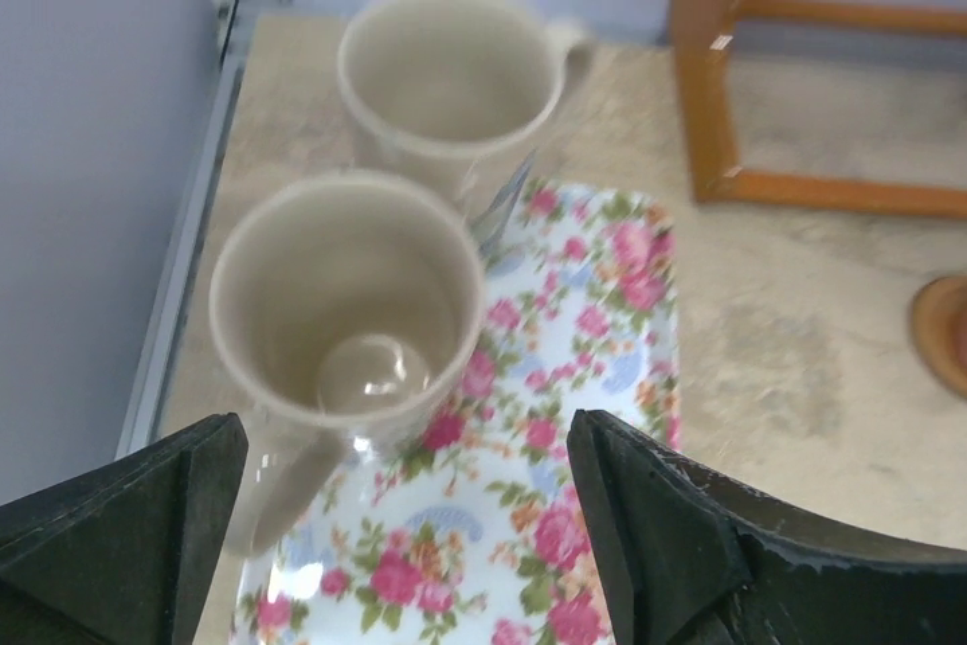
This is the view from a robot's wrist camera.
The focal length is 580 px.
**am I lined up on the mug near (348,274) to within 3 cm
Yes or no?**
No.

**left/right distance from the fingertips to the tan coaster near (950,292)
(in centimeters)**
Right by 33.6 cm.

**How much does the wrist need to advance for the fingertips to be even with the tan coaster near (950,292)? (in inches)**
Approx. 7.2 in.

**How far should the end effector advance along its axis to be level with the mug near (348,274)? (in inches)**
Approx. 4.1 in.

